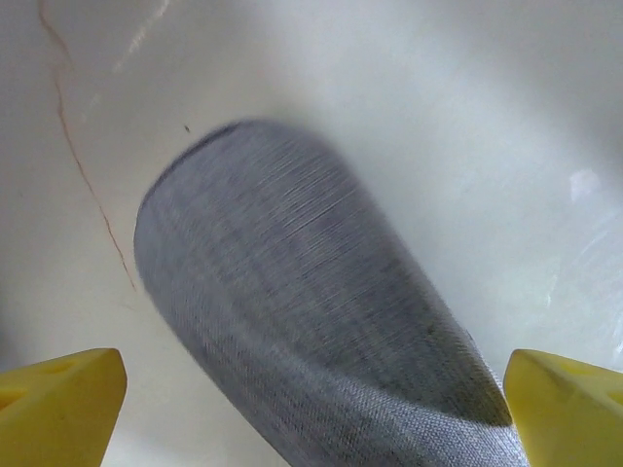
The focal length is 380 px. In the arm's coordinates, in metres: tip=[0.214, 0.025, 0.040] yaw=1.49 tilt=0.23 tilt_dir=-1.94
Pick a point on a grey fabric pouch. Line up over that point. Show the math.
Grey fabric pouch: pixel (293, 322)
Where the gripper would land: (331, 319)
Error right in the image ≈ -0.012 m
Error up in the image ≈ -0.003 m
Image right, in the arm's axes = (cos(yaw), sin(yaw)) = (cos(1.49), sin(1.49)) = (0.081, 0.997)
Image up, in the arm's axes = (-sin(yaw), cos(yaw)) = (-0.997, 0.081)
Move = error right × image right + error up × image up = -0.012 × (0.081, 0.997) + (-0.003) × (-0.997, 0.081) = (0.002, -0.012) m
New position = tip + move = (0.214, 0.025) + (0.002, -0.012) = (0.216, 0.013) m
Distance to move = √(0.002² + (-0.012)²) = 0.012 m
Lined up before moving (within 0.02 m)? 0.012 < 0.02, so yes
